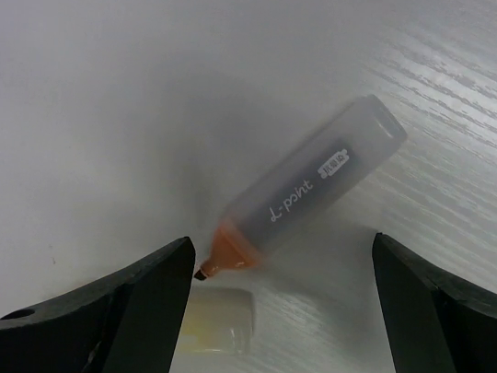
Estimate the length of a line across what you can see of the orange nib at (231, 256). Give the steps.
Actual size ~ 1.9 cm
Opposite edges: (210, 247), (252, 266)
Apparent size = sqrt((252 - 210)**2 + (266 - 247)**2) = 46 px
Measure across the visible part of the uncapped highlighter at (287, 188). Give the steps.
Actual size ~ 2.6 cm
Opposite edges: (271, 168), (311, 217)
Apparent size = sqrt((311 - 271)**2 + (217 - 168)**2) = 63 px
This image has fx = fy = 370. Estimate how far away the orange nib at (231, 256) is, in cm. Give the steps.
Depth = focal length * actual size / apparent size = 370 * 1.9 / 46 = 15.3 cm
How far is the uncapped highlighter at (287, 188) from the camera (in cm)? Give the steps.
Depth = focal length * actual size / apparent size = 370 * 2.6 / 63 = 15.3 cm
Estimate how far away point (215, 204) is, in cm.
15.5
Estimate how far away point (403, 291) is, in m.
0.11
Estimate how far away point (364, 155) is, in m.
0.14
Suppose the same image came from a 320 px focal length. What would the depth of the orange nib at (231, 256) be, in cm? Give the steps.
Depth = focal length * actual size / apparent size = 320 * 1.9 / 46 = 13.2 cm
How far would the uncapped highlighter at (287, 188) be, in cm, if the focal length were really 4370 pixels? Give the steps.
Depth = focal length * actual size / apparent size = 4370 * 2.6 / 63 = 180.3 cm
